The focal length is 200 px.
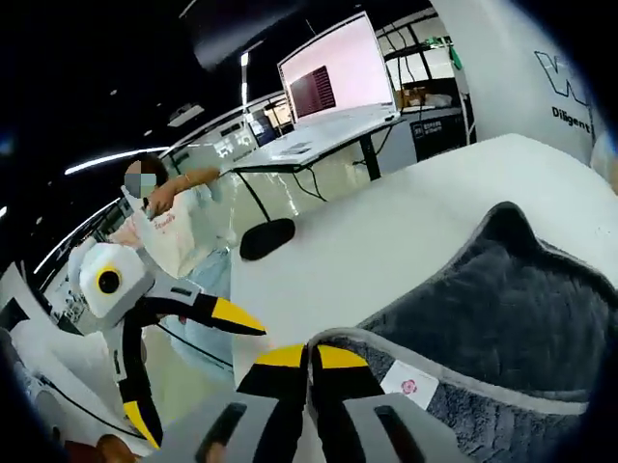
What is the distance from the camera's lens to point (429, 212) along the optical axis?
25.5cm

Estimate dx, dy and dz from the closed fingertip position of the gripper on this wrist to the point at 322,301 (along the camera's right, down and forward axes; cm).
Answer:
(0.0, 0.1, 7.8)

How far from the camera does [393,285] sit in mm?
188

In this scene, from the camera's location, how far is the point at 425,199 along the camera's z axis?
28.3 cm

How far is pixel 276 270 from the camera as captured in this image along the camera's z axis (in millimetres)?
274

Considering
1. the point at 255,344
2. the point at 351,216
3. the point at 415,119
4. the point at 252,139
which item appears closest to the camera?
the point at 255,344

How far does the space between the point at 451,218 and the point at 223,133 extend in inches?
249.55

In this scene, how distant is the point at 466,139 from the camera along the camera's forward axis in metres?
1.587

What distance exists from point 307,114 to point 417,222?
41.6 centimetres

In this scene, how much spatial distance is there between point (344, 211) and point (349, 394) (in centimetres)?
29.8

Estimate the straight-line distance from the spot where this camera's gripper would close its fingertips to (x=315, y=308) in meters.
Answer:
0.075

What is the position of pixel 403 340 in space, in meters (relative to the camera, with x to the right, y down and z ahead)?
(0.070, 0.070, 0.131)

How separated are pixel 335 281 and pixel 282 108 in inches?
243.40

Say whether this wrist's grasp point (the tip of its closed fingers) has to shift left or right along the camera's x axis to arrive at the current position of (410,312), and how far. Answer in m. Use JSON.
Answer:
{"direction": "right", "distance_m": 0.071}

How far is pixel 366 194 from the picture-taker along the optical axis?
1.177ft

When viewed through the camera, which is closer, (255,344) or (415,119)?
(255,344)

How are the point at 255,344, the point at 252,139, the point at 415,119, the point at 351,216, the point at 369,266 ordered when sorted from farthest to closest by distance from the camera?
the point at 252,139 > the point at 415,119 > the point at 351,216 > the point at 369,266 > the point at 255,344

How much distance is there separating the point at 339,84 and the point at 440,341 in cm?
48.3

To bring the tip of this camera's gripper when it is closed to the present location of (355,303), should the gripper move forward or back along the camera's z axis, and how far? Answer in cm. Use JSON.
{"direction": "forward", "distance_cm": 6.2}

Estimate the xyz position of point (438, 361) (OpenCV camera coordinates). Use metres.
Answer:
(0.091, 0.081, 0.107)

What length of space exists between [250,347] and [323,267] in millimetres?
126

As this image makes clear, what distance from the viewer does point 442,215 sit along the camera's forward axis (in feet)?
0.782

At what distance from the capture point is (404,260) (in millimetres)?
207

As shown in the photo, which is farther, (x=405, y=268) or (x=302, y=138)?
(x=302, y=138)

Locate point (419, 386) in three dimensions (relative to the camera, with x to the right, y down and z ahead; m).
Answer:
(0.074, 0.095, 0.100)

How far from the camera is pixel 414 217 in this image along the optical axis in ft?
0.847

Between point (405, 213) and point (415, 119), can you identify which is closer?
point (405, 213)
